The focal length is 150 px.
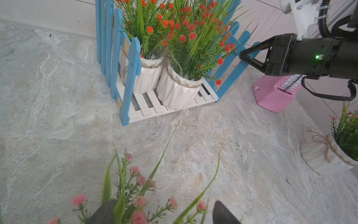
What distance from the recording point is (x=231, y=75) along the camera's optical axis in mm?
405

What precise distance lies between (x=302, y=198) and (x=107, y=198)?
0.42 m

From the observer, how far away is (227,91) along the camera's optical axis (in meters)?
0.51

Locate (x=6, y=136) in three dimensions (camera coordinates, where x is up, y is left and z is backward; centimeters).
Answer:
(-3.6, 27.5, -21.2)

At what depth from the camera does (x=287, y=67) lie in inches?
12.53

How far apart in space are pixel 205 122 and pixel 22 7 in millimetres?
529

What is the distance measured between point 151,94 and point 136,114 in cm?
6.7

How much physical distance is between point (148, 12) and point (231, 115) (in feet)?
1.05

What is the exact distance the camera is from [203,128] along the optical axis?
0.38 metres

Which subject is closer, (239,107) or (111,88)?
(111,88)

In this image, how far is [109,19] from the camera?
227mm

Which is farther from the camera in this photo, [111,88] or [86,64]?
[86,64]

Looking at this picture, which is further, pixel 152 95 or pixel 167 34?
pixel 152 95

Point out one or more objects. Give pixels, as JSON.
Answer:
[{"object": "pink plant", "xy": [138, 219]}]

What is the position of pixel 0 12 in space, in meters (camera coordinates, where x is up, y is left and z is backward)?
(0.232, 0.442, -0.340)

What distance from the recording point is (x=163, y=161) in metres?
0.29

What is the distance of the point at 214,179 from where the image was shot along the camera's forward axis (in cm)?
31.0

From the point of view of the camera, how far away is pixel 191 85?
1.040ft
